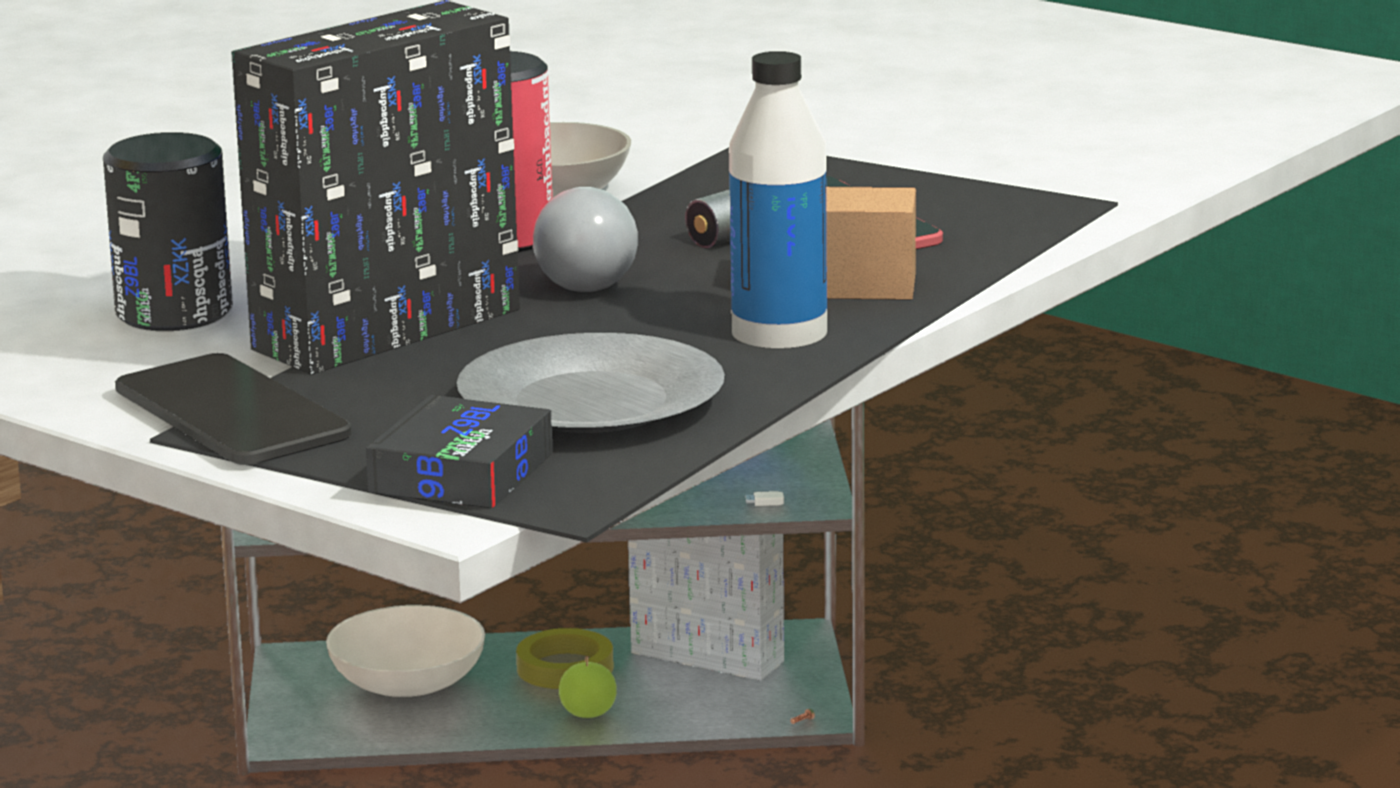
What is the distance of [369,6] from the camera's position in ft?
9.851

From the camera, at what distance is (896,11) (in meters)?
2.958

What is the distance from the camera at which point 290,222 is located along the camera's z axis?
2155 millimetres

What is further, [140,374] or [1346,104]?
[1346,104]

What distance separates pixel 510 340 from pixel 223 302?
0.190m

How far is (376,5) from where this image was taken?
300.5 centimetres

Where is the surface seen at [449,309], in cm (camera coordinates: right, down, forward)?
(-15.5, -5.2, 224.3)

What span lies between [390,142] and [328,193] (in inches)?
2.06

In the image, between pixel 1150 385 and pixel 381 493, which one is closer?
pixel 381 493

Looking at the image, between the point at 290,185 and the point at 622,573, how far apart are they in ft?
6.915

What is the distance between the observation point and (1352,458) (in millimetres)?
4513

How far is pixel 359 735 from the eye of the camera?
380.6 cm

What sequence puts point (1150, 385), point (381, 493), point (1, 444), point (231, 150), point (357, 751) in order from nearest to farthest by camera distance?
point (381, 493), point (1, 444), point (231, 150), point (357, 751), point (1150, 385)

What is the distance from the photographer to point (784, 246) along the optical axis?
218.8 centimetres

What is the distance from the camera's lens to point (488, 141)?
2230 millimetres

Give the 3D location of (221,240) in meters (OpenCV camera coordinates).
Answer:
(-0.299, -0.096, 2.267)

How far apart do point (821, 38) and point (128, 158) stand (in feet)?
2.622
